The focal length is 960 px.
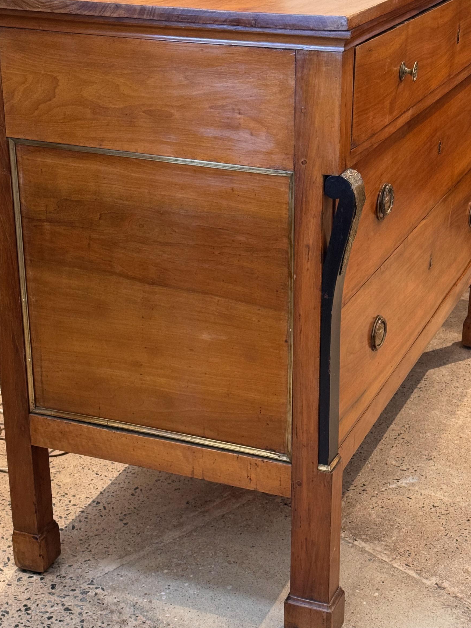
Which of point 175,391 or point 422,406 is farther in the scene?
point 422,406

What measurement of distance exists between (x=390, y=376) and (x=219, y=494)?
0.48 m

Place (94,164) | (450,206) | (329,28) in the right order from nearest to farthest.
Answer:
(329,28) < (94,164) < (450,206)

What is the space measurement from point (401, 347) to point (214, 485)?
53 centimetres

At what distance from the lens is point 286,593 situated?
1.78 meters

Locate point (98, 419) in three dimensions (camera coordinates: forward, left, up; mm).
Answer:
(1706, 242, -187)

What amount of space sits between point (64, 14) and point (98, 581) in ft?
3.35

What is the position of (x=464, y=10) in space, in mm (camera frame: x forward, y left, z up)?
(1858, -449, 594)

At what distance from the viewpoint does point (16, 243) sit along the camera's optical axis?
5.35 ft

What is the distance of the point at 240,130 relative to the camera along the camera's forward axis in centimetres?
141

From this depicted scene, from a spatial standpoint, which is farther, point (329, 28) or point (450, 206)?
point (450, 206)

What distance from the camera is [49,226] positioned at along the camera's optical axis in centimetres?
160

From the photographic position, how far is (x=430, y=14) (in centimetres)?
164

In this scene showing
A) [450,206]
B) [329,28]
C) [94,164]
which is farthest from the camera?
[450,206]

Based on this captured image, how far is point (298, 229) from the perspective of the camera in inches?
56.2

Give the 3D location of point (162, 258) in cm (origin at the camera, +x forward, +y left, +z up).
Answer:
(155, 12, 9)

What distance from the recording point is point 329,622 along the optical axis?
64.0 inches

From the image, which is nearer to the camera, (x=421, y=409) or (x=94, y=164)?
(x=94, y=164)

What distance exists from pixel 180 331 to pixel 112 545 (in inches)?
22.4

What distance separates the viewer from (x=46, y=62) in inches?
58.8

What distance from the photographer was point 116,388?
1.67 m

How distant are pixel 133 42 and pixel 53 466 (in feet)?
3.67

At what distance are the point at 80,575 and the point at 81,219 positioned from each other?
2.30 feet
